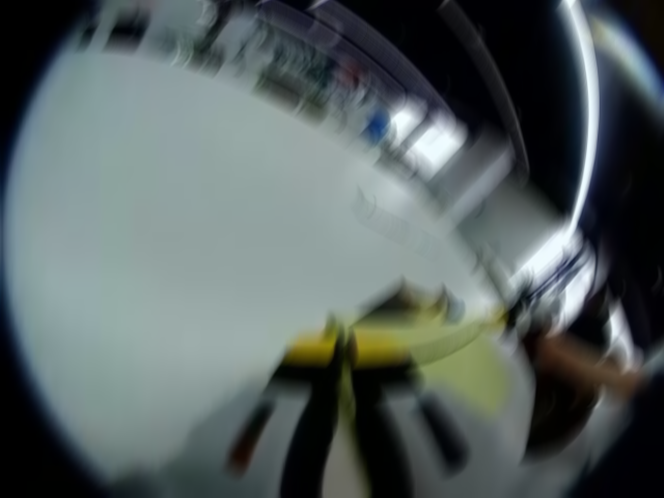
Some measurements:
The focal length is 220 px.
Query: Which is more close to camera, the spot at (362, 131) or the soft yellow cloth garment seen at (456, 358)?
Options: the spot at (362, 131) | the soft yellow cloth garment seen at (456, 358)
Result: the soft yellow cloth garment seen at (456, 358)
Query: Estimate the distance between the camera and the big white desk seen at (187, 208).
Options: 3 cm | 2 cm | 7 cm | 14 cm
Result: 14 cm
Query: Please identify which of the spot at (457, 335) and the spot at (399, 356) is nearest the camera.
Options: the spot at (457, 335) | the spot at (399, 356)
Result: the spot at (399, 356)
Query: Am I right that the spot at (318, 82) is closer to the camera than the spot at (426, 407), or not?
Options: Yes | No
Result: No
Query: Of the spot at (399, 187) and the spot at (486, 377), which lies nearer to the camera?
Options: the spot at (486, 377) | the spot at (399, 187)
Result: the spot at (486, 377)
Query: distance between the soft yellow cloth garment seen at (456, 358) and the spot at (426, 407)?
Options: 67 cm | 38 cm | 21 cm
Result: 21 cm
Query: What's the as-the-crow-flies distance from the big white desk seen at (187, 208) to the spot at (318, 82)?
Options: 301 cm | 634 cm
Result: 634 cm
